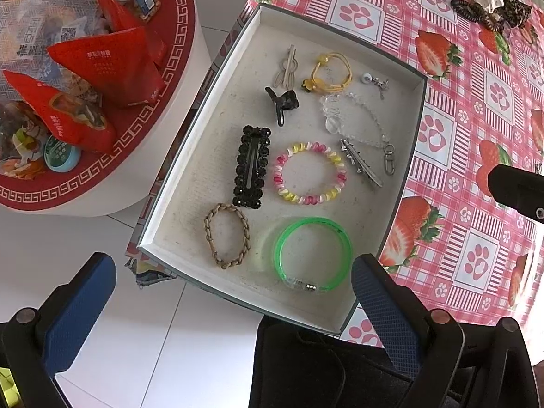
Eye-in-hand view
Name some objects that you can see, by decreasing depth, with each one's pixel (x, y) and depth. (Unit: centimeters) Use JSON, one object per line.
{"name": "red snack bag", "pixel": [73, 120], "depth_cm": 39.3}
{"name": "red snack bag", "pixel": [119, 65], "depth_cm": 38.3}
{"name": "silver hair clip", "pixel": [284, 78], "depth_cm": 28.7}
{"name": "white shallow box", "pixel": [201, 176], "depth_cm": 28.0}
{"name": "yellow hair tie", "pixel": [313, 83], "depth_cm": 27.9}
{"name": "black claw clip", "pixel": [288, 100], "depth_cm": 27.2}
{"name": "black beaded hair clip", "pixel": [252, 158], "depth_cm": 26.9}
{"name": "silver hair clip", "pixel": [347, 149], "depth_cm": 26.7}
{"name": "pink yellow beaded bracelet", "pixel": [284, 192], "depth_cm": 26.4}
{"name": "green bracelet", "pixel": [347, 257], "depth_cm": 25.2}

